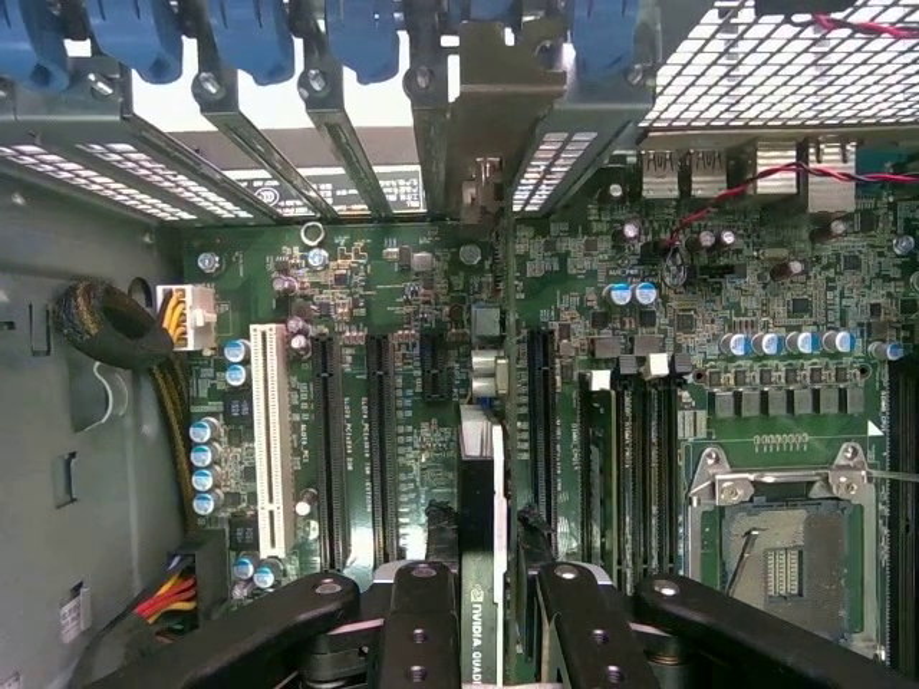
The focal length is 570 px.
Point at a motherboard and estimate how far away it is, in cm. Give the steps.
Location: (684, 394)
Edges: (194, 449), (901, 424)
Size in pixels = √((901 - 194)² + (449 - 424)²) = 707 px
Real size ≈ 27.6 cm
Depth = focal length × real size / size in pixels = 570 × 27.6 / 707 = 22.3 cm
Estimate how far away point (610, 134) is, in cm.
12.5
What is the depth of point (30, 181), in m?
0.143
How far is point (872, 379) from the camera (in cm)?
22.2
